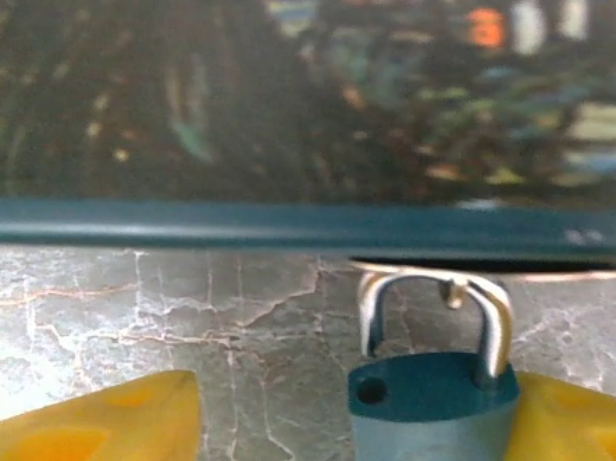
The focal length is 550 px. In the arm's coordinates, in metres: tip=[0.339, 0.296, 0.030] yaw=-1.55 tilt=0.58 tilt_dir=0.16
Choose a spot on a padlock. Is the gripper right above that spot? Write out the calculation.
Padlock: pixel (433, 433)
Going straight down, the gripper lands at: (349, 396)
Error right in the image: about 0.013 m
Error up in the image: about -0.001 m
Image right, in the arm's axes = (cos(yaw), sin(yaw)) = (cos(-1.55), sin(-1.55)) = (0.021, -1.000)
Image up, in the arm's axes = (-sin(yaw), cos(yaw)) = (1.000, 0.021)
Move = error right * image right + error up * image up = 0.013 * (0.021, -1.000) + (-0.001) * (1.000, 0.021) = (-0.001, -0.013) m
Goal = tip + move = (0.339, 0.296) + (-0.001, -0.013) = (0.338, 0.283) m
Length of the move = sqrt((-0.001)^2 + (-0.013)^2) = 0.013 m
Lined up (within 0.02 m)? 0.013 < 0.02, so yes
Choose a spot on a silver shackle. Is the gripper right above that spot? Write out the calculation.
Silver shackle: pixel (497, 320)
Going straight down, the gripper lands at: (349, 396)
Error right in the image: about 0.022 m
Error up in the image: about 0.015 m
Image right, in the arm's axes = (cos(yaw), sin(yaw)) = (cos(-1.55), sin(-1.55)) = (0.021, -1.000)
Image up, in the arm's axes = (-sin(yaw), cos(yaw)) = (1.000, 0.021)
Move = error right * image right + error up * image up = 0.022 * (0.021, -1.000) + 0.015 * (1.000, 0.021) = (0.015, -0.022) m
Goal = tip + move = (0.339, 0.296) + (0.015, -0.022) = (0.354, 0.274) m
Length of the move = sqrt(0.015^2 + (-0.022)^2) = 0.027 m
Lined up (within 0.02 m)? 0.027 >= 0.02, so no
